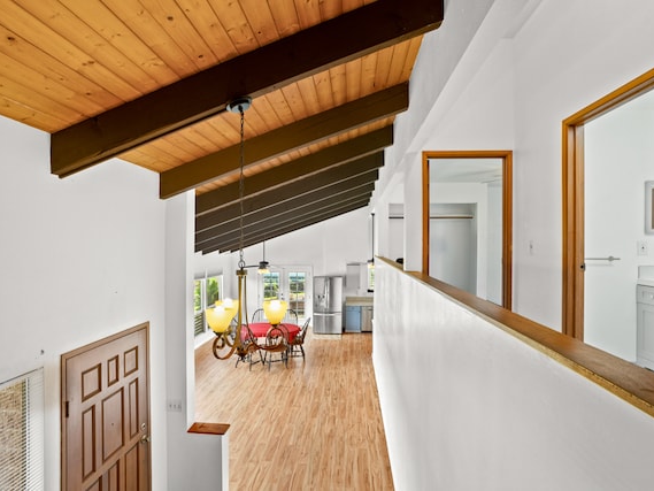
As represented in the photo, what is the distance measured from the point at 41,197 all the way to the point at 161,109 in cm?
90

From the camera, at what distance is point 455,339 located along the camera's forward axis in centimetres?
146

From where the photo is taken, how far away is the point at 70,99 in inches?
73.1

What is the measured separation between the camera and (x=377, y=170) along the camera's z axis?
588cm

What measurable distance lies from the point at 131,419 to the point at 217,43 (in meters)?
2.89

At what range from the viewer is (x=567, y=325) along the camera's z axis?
2.20m

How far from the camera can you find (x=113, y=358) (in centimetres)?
288

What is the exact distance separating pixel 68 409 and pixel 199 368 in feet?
17.1

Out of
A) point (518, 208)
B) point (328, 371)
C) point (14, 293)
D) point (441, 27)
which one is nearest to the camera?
point (441, 27)

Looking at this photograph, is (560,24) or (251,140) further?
(251,140)

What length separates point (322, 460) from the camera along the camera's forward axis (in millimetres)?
4410

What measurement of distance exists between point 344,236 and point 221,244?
11.9 feet

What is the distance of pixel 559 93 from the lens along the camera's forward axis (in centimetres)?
224

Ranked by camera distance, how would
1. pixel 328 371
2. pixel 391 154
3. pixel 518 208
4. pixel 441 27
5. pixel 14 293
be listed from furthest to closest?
pixel 328 371 > pixel 391 154 > pixel 518 208 > pixel 14 293 > pixel 441 27

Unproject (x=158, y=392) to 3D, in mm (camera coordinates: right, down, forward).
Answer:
(-1517, 1322, 3550)

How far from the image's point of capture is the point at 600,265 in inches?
96.0

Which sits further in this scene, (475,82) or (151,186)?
(151,186)

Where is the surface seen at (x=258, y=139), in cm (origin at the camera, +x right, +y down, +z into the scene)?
(-54, -83, 311)

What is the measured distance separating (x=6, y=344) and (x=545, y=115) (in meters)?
3.26

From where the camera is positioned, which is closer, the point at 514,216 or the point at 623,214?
the point at 623,214

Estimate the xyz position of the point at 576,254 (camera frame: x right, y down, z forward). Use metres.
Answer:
(1.37, 0.05, 2.16)

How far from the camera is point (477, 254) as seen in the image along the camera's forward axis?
406cm

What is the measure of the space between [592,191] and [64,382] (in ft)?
11.3
